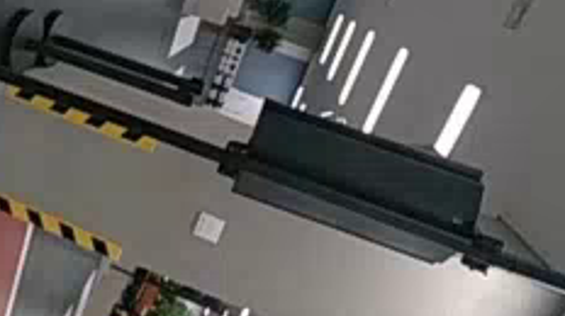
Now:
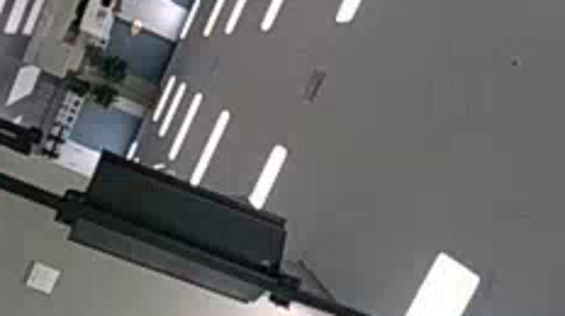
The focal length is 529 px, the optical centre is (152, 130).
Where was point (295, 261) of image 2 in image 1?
[495, 218]
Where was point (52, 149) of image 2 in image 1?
[216, 98]
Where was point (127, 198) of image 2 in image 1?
[293, 149]
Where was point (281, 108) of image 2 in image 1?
[474, 41]
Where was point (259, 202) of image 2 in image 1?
[445, 151]
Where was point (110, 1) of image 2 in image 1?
out of view
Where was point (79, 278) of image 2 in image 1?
[246, 229]
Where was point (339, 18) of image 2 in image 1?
out of view
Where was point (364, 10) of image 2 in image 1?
out of view
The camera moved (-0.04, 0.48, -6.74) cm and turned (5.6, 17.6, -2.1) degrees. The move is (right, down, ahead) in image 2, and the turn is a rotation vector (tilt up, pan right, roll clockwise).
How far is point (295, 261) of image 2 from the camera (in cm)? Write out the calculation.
Same point in image 1: (495, 218)
Lens distortion: small
With the camera's turn undone = (495, 218) rotated by (-5.6, -17.6, 2.1) degrees = (298, 266)
Shift in y = 266 − 261 = 5 px, too small to triangulate
Depth ≈ 343.7 cm
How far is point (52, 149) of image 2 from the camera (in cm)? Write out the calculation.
Same point in image 1: (216, 98)
Lens distortion: small
With the camera's turn undone = (216, 98) rotated by (-5.6, -17.6, 2.1) degrees = (52, 149)
Shift in x = 52 − 52 = 0 px, too small to triangulate
Depth ≈ 1022.3 cm
